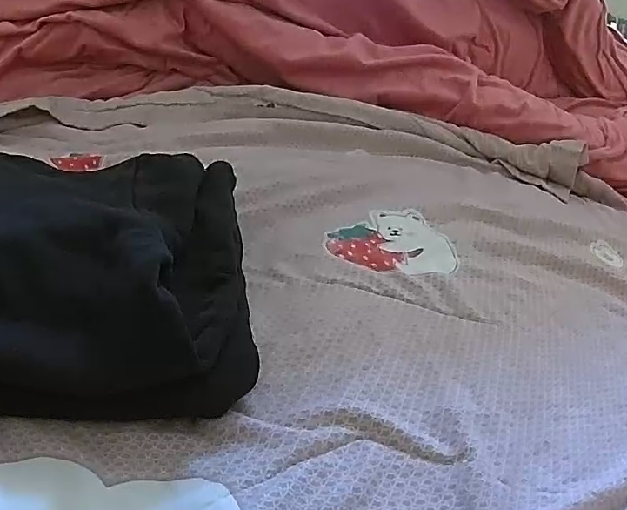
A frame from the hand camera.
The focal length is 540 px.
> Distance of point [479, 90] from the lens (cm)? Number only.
62.0
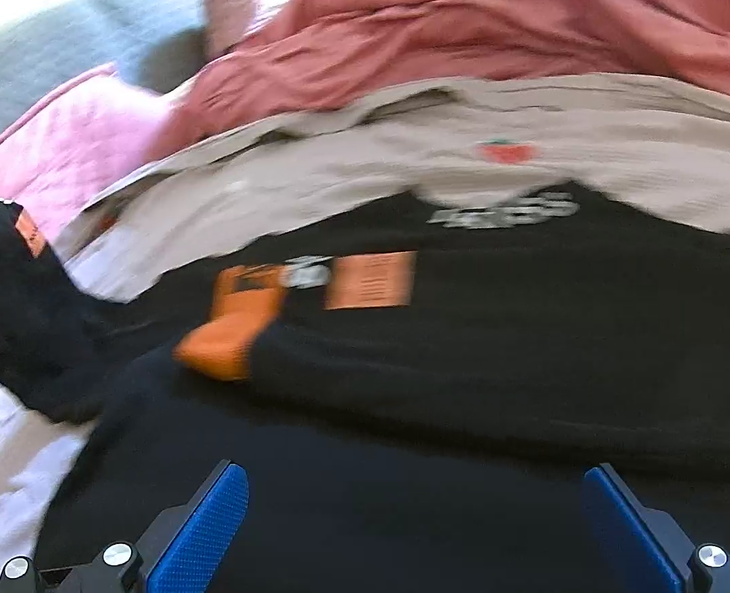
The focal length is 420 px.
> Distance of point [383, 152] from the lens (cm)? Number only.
41.9
